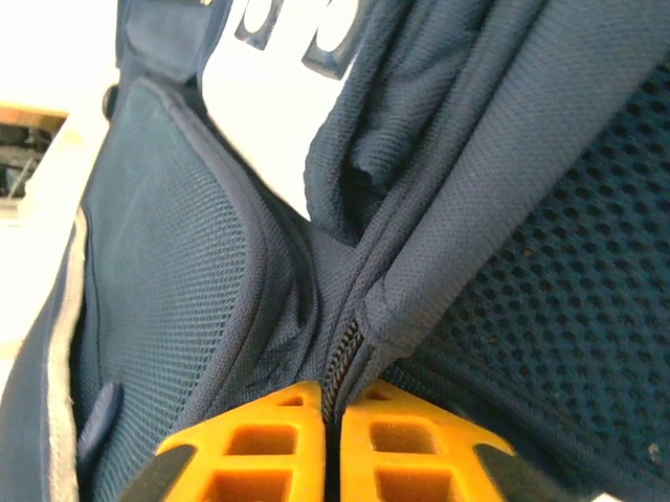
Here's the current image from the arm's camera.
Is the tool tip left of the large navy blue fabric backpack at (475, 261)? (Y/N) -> Y.
